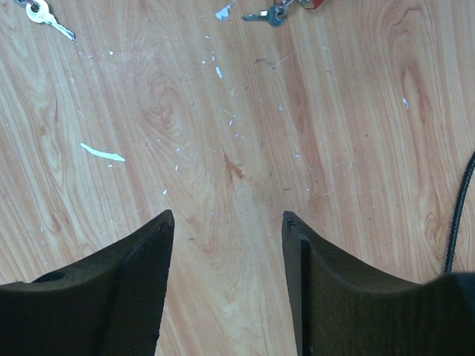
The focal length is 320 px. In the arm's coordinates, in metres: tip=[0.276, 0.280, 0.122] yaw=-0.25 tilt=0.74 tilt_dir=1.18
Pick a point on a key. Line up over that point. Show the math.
Key: at (39, 16)
Where the gripper would land: (218, 182)
Error right in the picture ≈ -0.122 m
Error up in the picture ≈ 0.119 m
Picture right, in the arm's axes = (cos(yaw), sin(yaw)) = (cos(-0.25), sin(-0.25)) = (0.969, -0.247)
Picture up, in the arm's axes = (-sin(yaw), cos(yaw)) = (0.247, 0.969)
Move = error right · picture right + error up · picture up = -0.122 · (0.969, -0.247) + 0.119 · (0.247, 0.969) = (-0.089, 0.145) m
Goal = tip + move = (0.276, 0.280) + (-0.089, 0.145) = (0.187, 0.425) m
Length of the move = √((-0.089)² + 0.145²) = 0.170 m
Lined up already (within 0.02 m)? 0.170 ≥ 0.02, so no
